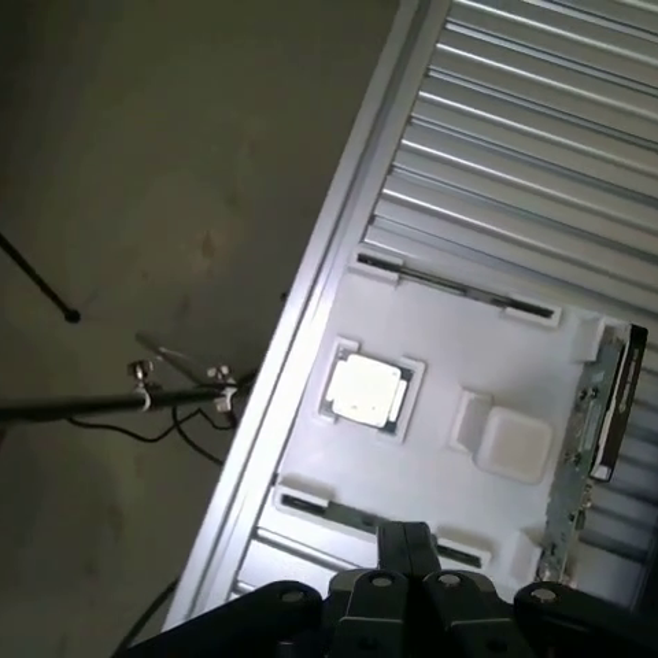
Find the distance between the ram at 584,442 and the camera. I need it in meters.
That's 0.31 m.
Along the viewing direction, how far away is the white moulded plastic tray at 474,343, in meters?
That's 0.38 m.
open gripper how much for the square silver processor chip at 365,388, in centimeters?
roughly 5 cm
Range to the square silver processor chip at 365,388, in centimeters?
Looks like 36 cm.
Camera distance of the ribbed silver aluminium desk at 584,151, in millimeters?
About 392 mm from the camera.
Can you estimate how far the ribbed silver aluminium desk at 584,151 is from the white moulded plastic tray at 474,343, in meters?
It comes to 0.16 m.
